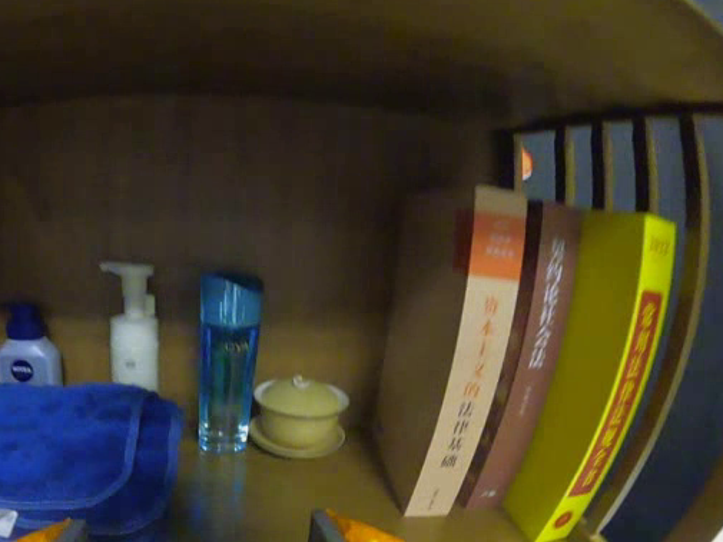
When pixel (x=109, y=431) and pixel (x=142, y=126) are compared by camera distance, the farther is pixel (x=142, y=126).
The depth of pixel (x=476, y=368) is 31.8 cm.
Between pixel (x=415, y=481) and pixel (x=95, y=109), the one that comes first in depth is pixel (x=415, y=481).
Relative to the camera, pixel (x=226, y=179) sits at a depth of 43.1 cm.
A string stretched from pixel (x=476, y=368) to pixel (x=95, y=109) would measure 42.6 cm.
